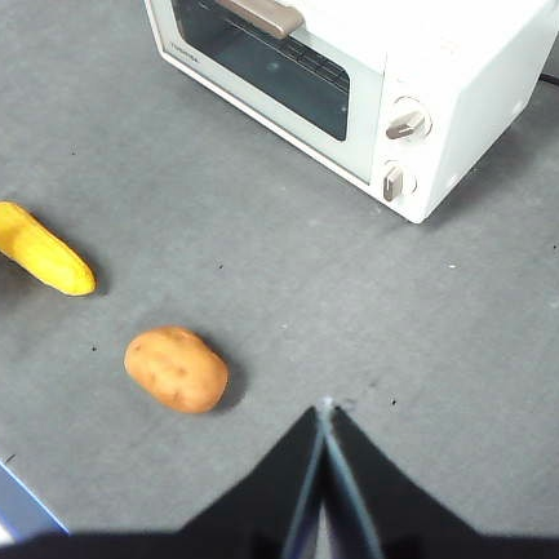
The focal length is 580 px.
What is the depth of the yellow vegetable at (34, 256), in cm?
52.6
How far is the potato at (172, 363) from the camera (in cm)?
50.0
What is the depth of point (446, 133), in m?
0.463
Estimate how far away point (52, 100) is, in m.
0.666
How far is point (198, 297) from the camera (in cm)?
56.4
